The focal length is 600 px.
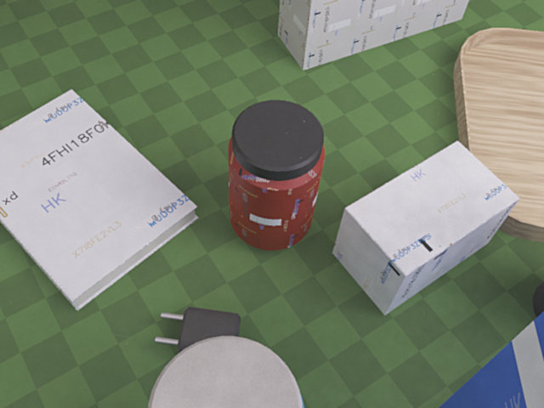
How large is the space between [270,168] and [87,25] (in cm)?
34.2

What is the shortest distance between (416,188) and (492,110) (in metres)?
0.193

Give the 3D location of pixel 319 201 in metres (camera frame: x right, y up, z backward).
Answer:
(0.041, 0.003, -0.518)

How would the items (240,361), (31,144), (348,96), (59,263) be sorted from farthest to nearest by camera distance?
(348,96)
(31,144)
(59,263)
(240,361)

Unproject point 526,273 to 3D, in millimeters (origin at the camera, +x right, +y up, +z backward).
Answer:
(209, -57, -489)

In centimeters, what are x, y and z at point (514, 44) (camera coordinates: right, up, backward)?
(25.8, 17.0, -63.3)

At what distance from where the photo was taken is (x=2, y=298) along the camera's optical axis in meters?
0.455

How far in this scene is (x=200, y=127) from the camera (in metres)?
0.557

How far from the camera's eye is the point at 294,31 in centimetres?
58.8

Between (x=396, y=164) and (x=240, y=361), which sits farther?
(x=396, y=164)

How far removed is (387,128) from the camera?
1.859 feet

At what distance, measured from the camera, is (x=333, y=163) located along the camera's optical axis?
541 millimetres

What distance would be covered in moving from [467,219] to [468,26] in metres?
0.311

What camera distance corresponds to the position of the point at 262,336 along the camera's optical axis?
448mm

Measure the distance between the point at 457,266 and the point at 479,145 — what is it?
0.434 ft

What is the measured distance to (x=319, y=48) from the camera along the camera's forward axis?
0.587m

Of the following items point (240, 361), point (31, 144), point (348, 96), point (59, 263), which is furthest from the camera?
point (348, 96)

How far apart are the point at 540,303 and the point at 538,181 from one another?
0.128 meters

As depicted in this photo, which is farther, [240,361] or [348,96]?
[348,96]

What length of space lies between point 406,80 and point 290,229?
23.8 cm

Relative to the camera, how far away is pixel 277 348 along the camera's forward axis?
444mm

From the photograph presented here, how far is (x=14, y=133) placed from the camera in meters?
0.519
